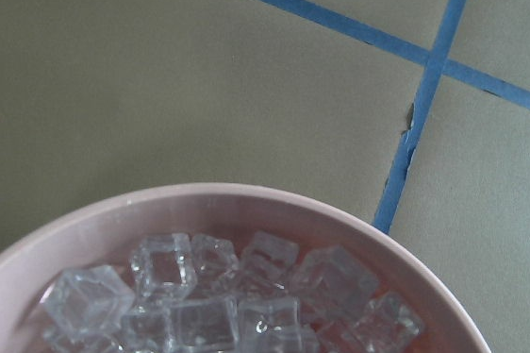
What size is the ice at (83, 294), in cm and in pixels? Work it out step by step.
Physical size ≈ 3.0 cm
Edge pixels: (64, 271), (113, 330)
Size in pixels = √((113 − 64)² + (330 − 271)²) = 77 px
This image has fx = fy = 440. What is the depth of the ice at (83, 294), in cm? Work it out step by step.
Depth = focal length × physical size / size in pixels = 440 × 3.0 / 77 = 17.1 cm
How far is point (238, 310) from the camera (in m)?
0.174
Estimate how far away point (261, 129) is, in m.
0.239
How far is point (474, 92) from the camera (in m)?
0.252
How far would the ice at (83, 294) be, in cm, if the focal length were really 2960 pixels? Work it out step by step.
Depth = focal length × physical size / size in pixels = 2960 × 3.0 / 77 = 115.3 cm
